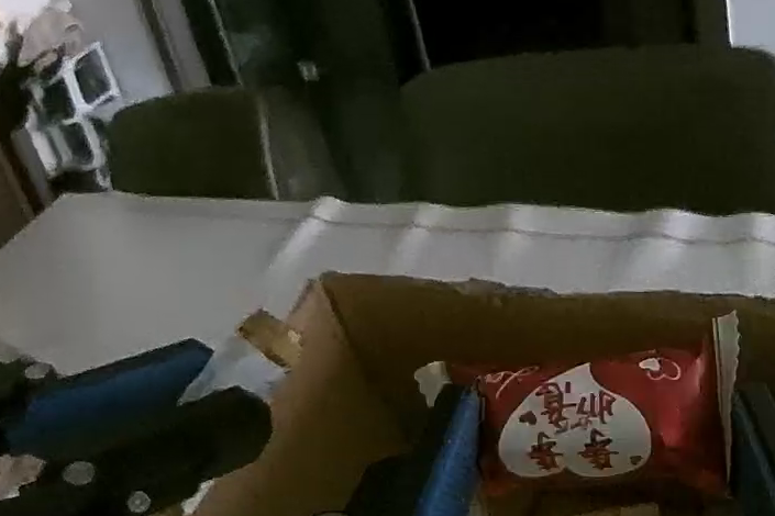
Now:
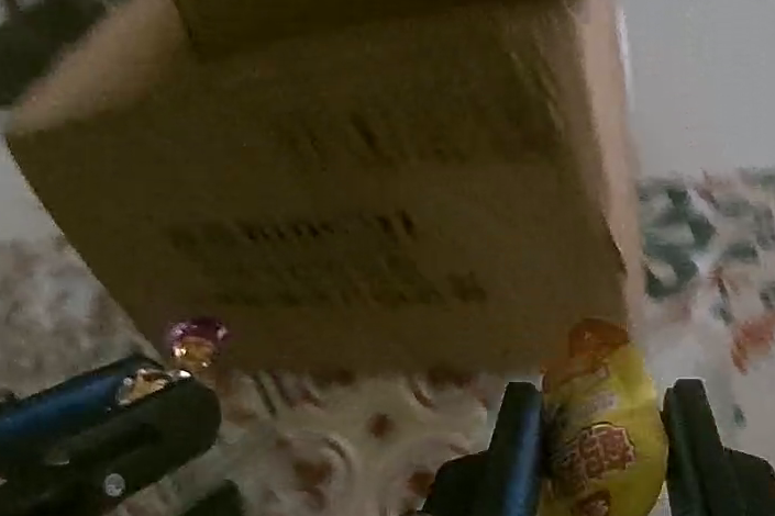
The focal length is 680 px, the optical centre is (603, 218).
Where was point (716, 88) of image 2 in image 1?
out of view
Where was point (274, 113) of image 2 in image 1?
out of view
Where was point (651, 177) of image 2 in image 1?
out of view
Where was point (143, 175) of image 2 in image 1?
out of view
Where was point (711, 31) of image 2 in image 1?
out of view
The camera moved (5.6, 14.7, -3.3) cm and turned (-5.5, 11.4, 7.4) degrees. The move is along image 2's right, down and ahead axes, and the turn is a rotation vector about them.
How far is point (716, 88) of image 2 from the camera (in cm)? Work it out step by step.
Match in image 1: out of view, so can't triangulate
Depth by eye ≈ 39.5 cm
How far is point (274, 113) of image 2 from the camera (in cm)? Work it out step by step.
Match in image 1: out of view, so can't triangulate
Depth by eye ≈ 17.1 cm
